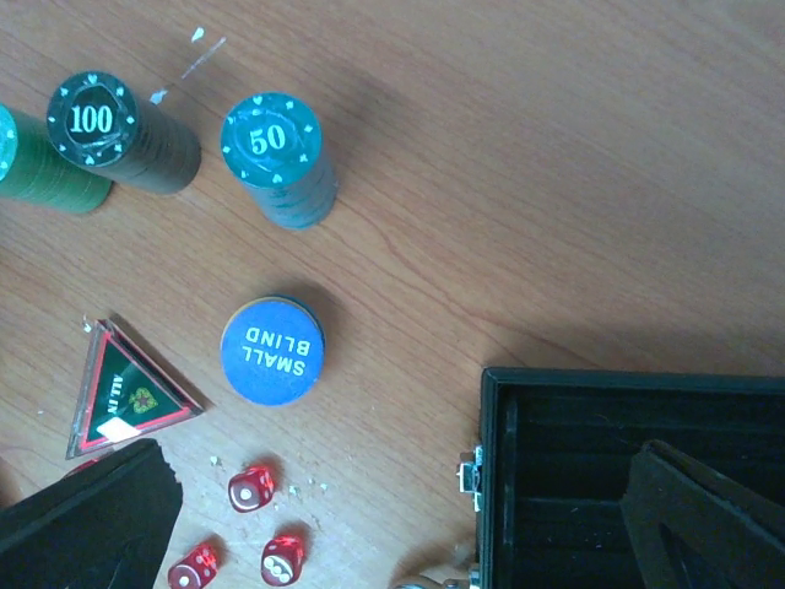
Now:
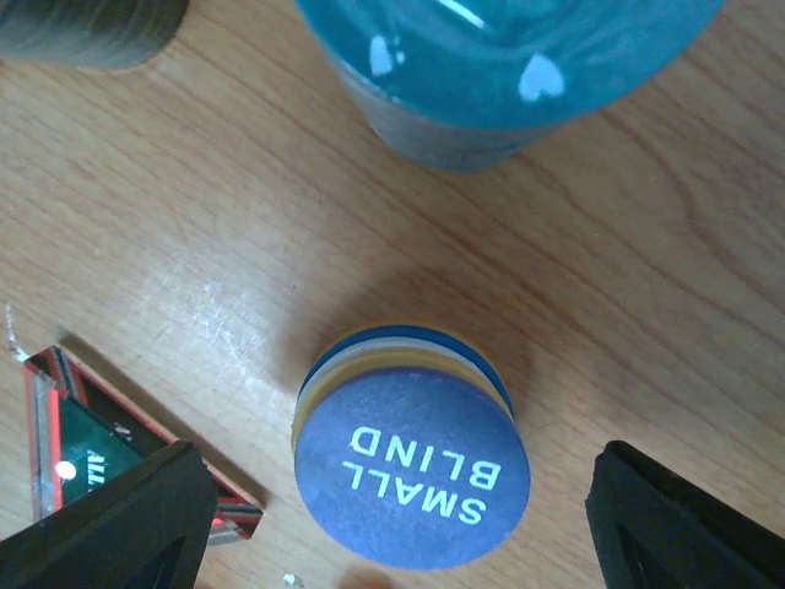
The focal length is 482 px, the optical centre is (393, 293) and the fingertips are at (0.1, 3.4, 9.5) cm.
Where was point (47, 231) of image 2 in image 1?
[117, 262]
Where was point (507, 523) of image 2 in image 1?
[315, 373]
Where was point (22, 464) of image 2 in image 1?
[70, 396]
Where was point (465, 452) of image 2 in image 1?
[294, 336]
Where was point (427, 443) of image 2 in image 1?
[278, 333]
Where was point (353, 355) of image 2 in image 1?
[251, 303]
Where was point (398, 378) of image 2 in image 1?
[266, 304]
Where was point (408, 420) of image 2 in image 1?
[270, 323]
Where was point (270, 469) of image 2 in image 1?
[210, 385]
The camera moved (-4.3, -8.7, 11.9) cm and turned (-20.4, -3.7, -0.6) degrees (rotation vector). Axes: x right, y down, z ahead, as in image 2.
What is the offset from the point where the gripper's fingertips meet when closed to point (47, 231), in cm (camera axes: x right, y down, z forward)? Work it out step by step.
In image 1: (117, 262)
Lens distortion: small
With the camera's turn undone = (117, 262) rotated by (20.4, 3.7, 0.6) degrees = (135, 79)
Disparity in y = 79 - 231 = -152 px
Pixels from centre = 79 - 293 = -214 px
Depth = (focal length · move down - pixels from centre · move ahead) / disparity = (482 · (-8.7) - (-214) · 11.9) / (-152) = (-4193.4 - (-2546.6)) / (-152) = -1646.8 / (-152) = 10.8 cm
Right of the camera = (x - centre x) · depth / focal length = (47 - 393) · 10.8 / 482 = -7.8 cm
Down from the camera = (y - centre y) · depth / focal length = (231 - 293) · 10.8 / 482 = -1.4 cm
From the fingertips = (right, down, depth) - fingertips = (-7.8, -1.4, 10.8) - (0.1, 3.4, 9.5) = (-7.9, -4.8, 1.3) cm
Between the fingers? no
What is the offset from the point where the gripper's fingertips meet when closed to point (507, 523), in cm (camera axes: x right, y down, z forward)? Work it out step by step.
In image 1: (315, 373)
Lens distortion: small
With the camera's turn undone = (315, 373) rotated by (20.4, 3.7, 0.6) degrees = (347, 199)
Disparity in y = 199 - 523 = -324 px
Pixels from centre = 199 - 293 = -94 px
Depth = (focal length · move down - pixels from centre · move ahead) / disparity = (482 · (-8.7) - (-94) · 11.9) / (-324) = (-4193.4 - (-1118.6)) / (-324) = -3074.8 / (-324) = 9.5 cm
Right of the camera = (x - centre x) · depth / focal length = (507 - 393) · 9.5 / 482 = 2.2 cm
Down from the camera = (y - centre y) · depth / focal length = (523 - 293) · 9.5 / 482 = 4.5 cm
From the fingertips = (right, down, depth) - fingertips = (2.2, 4.5, 9.5) - (0.1, 3.4, 9.5) = (2.1, 1.1, 0.0) cm
Between the fingers? maybe
